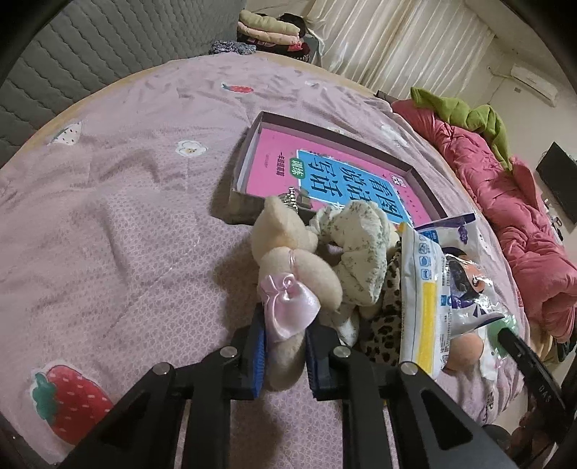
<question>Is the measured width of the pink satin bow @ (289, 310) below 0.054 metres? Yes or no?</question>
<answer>Yes.</answer>
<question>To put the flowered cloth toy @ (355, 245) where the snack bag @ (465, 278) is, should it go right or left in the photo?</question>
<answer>Right.</answer>
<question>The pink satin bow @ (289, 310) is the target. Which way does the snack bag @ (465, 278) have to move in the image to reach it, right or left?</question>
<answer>Left.</answer>
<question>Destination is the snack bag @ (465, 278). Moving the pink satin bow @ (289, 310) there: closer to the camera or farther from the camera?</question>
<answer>Farther.</answer>
